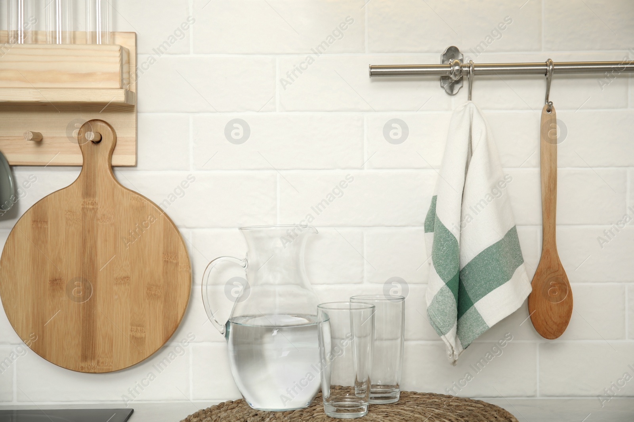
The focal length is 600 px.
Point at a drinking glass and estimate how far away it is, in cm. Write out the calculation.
Pixel: (345, 356)
Edge pixels: (345, 301), (346, 417)
Size in pixels = sqrt((346 - 345)**2 + (417 - 301)**2) = 116 px
Physical size ~ 15.9 cm
Distance = focal length * physical size / size in pixels = 600 * 15.9 / 116 = 82.2 cm
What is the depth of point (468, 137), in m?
0.922
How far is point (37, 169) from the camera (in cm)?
97.0
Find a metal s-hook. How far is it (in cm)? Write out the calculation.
Pixel: (548, 83)
Edge pixels: (548, 112), (550, 59)
Size in pixels = sqrt((550 - 548)**2 + (112 - 59)**2) = 53 px
Physical size ~ 8.4 cm
Distance = focal length * physical size / size in pixels = 600 * 8.4 / 53 = 95.1 cm
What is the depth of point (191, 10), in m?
0.973
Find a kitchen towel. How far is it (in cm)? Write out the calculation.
Pixel: (472, 238)
Edge pixels: (455, 363), (470, 101)
Size in pixels = sqrt((470 - 455)**2 + (363 - 101)**2) = 262 px
Physical size ~ 39.7 cm
Distance = focal length * physical size / size in pixels = 600 * 39.7 / 262 = 90.9 cm
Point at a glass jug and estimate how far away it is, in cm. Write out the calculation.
Pixel: (272, 320)
Edge pixels: (267, 226), (277, 410)
Size in pixels = sqrt((277 - 267)**2 + (410 - 226)**2) = 184 px
Physical size ~ 26.8 cm
Distance = focal length * physical size / size in pixels = 600 * 26.8 / 184 = 87.4 cm
